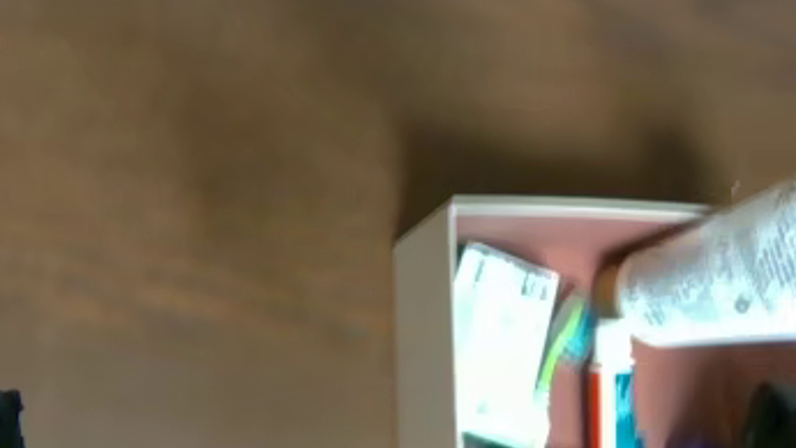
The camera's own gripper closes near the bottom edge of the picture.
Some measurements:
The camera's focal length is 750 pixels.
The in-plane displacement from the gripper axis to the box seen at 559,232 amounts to 9.3 centimeters right and 11.8 centimeters down.
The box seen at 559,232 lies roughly 28.5 centimeters from the fingertips.
